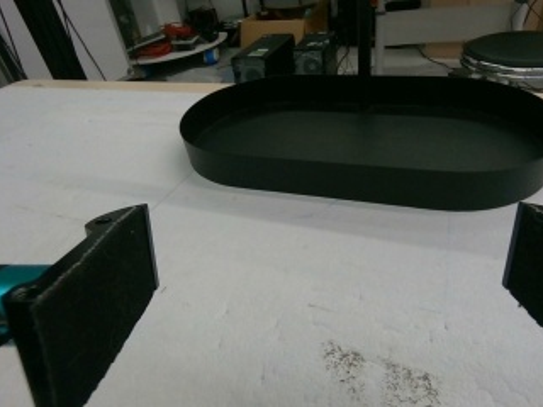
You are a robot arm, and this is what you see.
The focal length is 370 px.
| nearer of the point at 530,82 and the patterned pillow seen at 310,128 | patterned pillow not found |
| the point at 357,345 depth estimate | 0.166m |
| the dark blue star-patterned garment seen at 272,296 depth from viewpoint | dark blue star-patterned garment not found |
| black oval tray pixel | 372,182 |
